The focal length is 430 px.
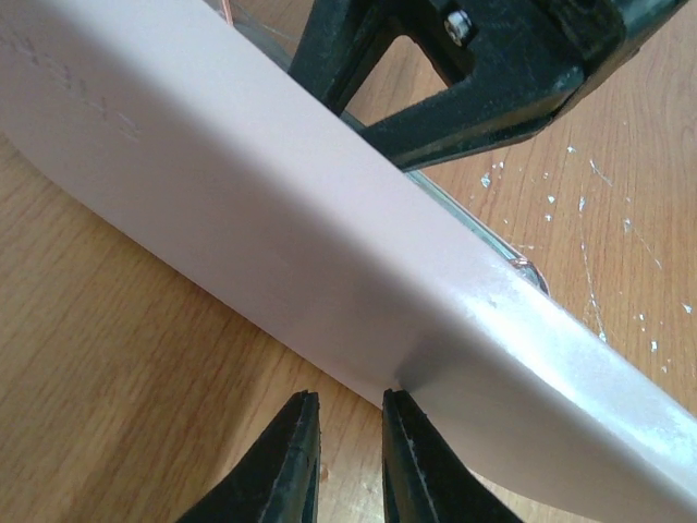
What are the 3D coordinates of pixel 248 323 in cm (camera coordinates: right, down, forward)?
(-2.9, 1.8, 12.7)

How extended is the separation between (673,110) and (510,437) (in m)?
0.36

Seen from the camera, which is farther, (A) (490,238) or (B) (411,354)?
(A) (490,238)

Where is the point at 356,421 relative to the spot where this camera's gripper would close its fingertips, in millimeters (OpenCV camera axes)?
(2, 14, 37)

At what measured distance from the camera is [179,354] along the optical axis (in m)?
0.12

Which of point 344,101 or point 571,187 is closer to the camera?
point 344,101

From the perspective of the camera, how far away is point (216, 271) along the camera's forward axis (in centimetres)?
10.1

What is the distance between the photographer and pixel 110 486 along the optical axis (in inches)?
3.94

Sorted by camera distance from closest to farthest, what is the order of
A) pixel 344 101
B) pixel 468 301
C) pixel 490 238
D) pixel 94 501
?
1. pixel 468 301
2. pixel 94 501
3. pixel 344 101
4. pixel 490 238

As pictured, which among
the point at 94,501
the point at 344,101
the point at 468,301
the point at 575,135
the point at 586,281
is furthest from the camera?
the point at 575,135

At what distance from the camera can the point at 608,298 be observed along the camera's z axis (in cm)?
21.0

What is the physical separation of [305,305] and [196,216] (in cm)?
2.7

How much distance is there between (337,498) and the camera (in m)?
0.12

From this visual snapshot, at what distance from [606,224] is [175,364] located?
226 mm

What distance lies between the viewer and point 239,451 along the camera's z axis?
0.12 metres

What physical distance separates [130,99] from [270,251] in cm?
3.1

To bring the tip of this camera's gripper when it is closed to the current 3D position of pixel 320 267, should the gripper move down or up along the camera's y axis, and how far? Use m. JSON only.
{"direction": "up", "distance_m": 0.034}

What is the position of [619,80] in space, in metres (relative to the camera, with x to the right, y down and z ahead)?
(0.192, -0.128, 0.295)

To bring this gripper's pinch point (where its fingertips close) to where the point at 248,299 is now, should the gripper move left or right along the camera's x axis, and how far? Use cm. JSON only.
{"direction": "left", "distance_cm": 2.5}

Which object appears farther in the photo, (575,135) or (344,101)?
(575,135)

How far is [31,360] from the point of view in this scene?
0.332 feet

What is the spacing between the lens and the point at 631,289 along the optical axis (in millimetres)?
221

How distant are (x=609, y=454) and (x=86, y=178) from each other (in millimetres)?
116

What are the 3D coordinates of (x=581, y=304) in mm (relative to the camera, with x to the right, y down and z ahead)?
(111, 20, 199)

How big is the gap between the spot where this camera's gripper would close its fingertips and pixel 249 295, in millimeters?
37

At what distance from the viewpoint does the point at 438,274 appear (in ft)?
0.20
